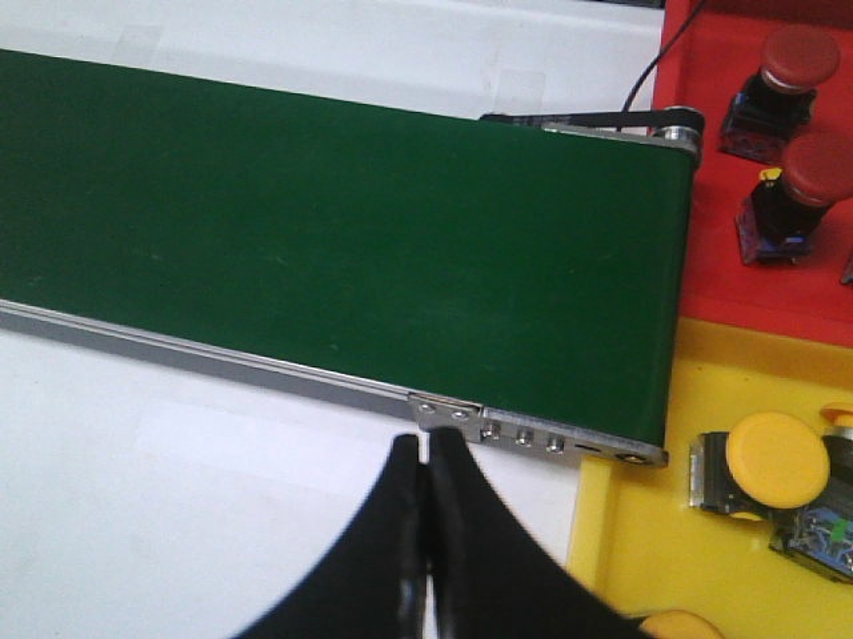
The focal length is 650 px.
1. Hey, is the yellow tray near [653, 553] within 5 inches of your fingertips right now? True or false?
false
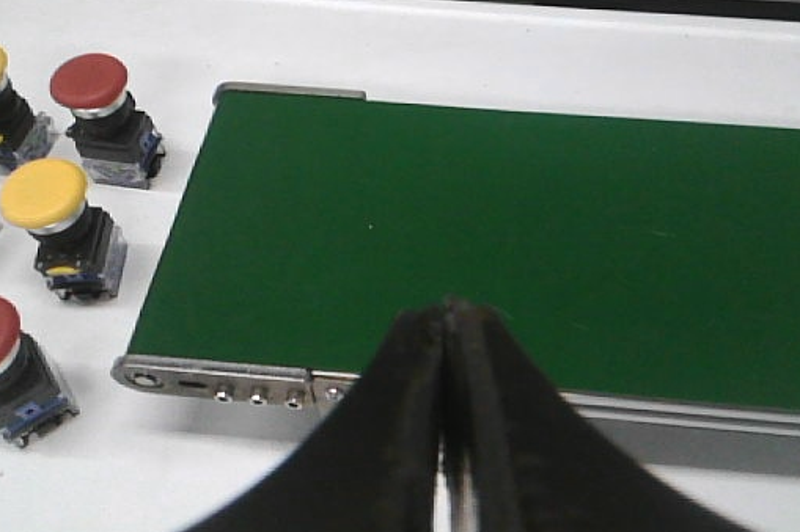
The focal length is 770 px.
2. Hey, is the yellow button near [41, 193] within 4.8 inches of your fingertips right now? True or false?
false
